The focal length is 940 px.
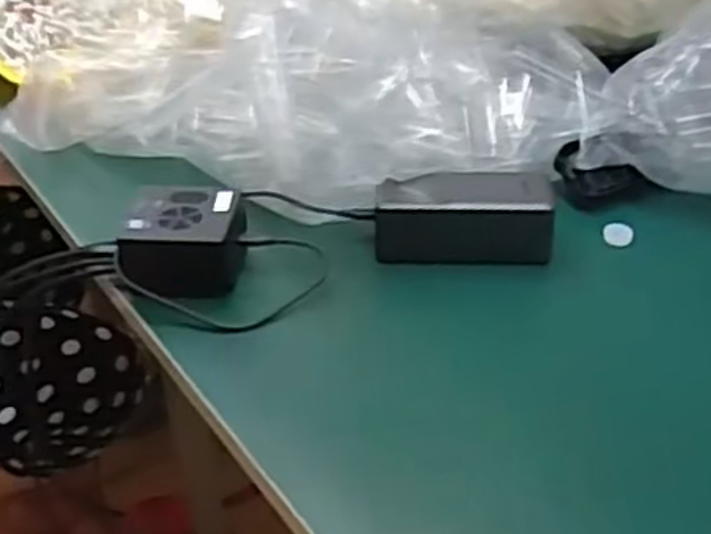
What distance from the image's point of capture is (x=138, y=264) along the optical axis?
0.66 m

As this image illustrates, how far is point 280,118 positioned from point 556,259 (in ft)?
0.78

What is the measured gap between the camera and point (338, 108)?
79.2cm

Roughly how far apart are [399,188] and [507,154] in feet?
0.33

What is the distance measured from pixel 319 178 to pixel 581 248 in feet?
0.70

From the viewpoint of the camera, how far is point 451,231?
69.1cm

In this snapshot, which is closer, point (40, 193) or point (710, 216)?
point (710, 216)

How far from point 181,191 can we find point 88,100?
0.714 ft

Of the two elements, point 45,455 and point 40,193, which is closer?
point 40,193

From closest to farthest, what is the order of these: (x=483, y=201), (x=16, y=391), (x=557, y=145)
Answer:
(x=483, y=201)
(x=557, y=145)
(x=16, y=391)

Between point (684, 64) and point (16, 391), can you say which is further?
point (16, 391)

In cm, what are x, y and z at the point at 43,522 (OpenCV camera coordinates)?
(-40.9, 33.4, 122.9)

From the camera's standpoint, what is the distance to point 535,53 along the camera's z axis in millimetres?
795

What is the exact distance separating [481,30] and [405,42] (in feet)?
0.32

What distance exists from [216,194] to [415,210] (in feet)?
0.48

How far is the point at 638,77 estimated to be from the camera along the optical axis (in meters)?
0.72

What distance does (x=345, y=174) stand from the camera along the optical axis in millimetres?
751

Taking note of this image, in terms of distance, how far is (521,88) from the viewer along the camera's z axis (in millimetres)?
787

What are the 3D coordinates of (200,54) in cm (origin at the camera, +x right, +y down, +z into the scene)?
(-13.2, -18.0, 80.1)

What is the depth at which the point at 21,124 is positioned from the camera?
847 mm

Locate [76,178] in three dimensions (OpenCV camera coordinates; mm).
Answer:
(-253, -80, 855)

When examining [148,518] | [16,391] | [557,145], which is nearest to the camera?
[557,145]

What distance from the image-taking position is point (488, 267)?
70.8 cm
